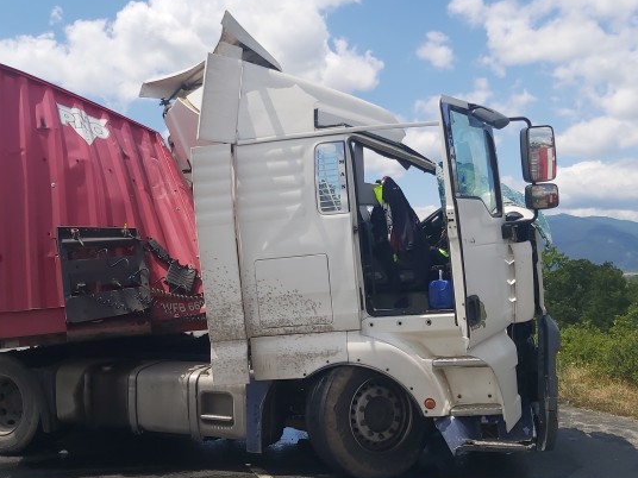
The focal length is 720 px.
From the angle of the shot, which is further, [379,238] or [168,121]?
[168,121]

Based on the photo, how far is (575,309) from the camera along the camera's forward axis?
86.5ft

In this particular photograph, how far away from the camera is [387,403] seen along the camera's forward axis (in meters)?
5.14

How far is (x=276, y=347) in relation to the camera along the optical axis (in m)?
5.25

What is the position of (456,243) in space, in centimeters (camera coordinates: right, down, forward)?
(90, 3, 473)

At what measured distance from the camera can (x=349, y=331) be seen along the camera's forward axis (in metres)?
5.09

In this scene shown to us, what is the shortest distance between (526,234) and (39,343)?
4.08m

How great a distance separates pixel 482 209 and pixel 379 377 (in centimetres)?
140

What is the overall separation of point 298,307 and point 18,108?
3.08 metres

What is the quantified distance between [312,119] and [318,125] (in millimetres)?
65

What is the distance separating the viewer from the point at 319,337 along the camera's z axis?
16.9 feet

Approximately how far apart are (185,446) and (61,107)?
3372 mm

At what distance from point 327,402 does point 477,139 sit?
2214 mm

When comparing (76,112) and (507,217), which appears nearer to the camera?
(507,217)

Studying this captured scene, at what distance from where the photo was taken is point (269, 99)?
209 inches

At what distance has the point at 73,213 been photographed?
620 cm

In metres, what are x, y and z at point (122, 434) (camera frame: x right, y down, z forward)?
(-1.97, 1.96, 7.25)

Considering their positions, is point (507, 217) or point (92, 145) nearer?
point (507, 217)

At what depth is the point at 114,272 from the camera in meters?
6.08

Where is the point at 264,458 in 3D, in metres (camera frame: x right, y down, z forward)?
(-0.46, 1.88, 6.18)

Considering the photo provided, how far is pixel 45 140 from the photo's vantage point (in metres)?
6.24
